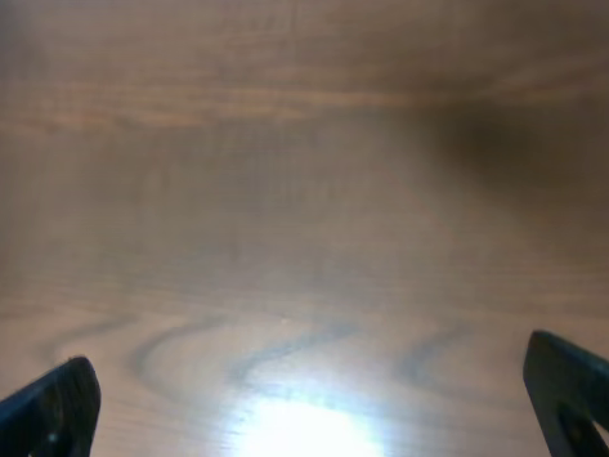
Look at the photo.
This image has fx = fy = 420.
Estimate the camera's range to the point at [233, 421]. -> The distance between the lens and the point at [233, 421] is 34.7 cm.
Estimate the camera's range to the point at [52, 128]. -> The distance between the lens and the point at [52, 128] is 42.4 cm.
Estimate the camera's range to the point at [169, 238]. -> The distance between the lens and the point at [169, 238] is 38.2 cm.
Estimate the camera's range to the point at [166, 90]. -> The distance between the lens and the point at [166, 90] is 40.3 cm.
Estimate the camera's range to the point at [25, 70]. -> The distance between the lens and the point at [25, 70] is 44.1 cm.
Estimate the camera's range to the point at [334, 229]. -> The distance between the lens and the point at [334, 229] is 35.3 cm.
